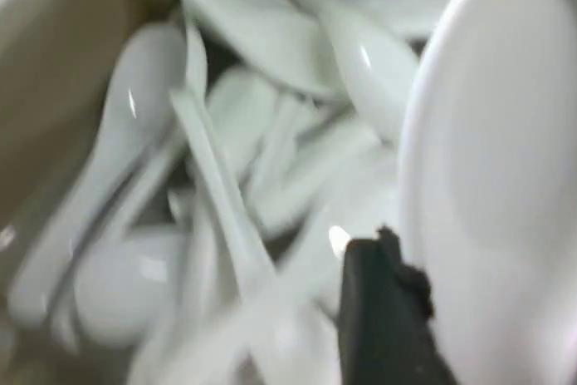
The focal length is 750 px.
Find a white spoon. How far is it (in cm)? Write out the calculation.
Location: (149, 67)
Endpoints: (32, 326), (174, 28)
Span in pixels = sqrt((174 - 32)^2 + (326 - 28)^2) = 330 px
Physical span: about 15.2 cm
Distance from the camera = focal length * physical span / span in pixels = 750 * 15.2 / 330 = 34.5 cm
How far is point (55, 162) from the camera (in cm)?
36.5
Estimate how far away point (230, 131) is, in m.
0.348
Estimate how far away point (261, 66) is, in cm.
36.4
